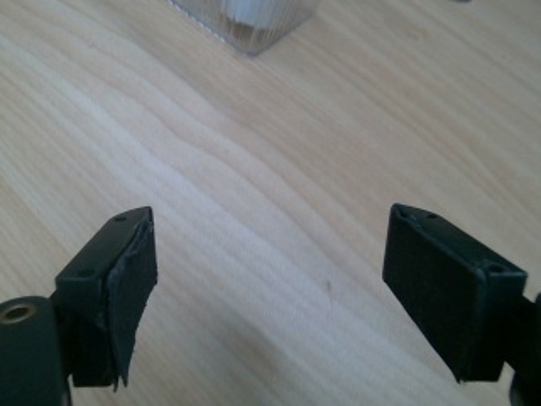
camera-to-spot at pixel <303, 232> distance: 6.7 inches
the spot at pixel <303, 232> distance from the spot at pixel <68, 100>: 5.0 inches
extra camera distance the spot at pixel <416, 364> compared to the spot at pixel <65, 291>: 3.7 inches
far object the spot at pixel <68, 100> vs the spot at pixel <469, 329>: the spot at pixel <68, 100>
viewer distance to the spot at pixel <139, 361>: 4.9 inches
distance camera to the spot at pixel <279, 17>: 8.2 inches
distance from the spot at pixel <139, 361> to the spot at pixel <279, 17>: 7.4 inches
